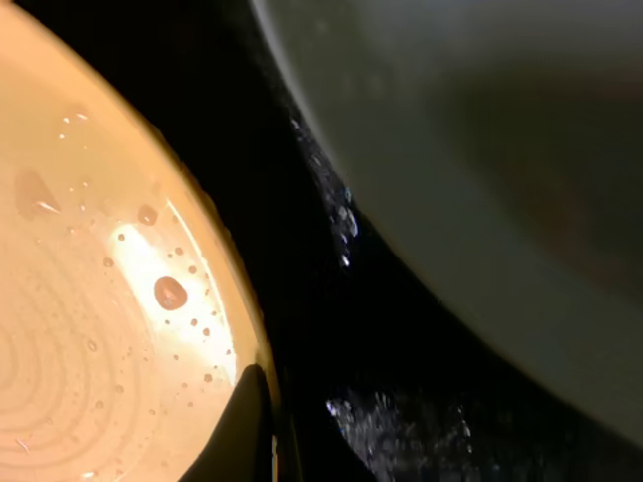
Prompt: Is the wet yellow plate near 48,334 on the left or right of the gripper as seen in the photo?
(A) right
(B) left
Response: B

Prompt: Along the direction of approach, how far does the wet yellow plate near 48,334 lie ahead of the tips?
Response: 1.6 centimetres

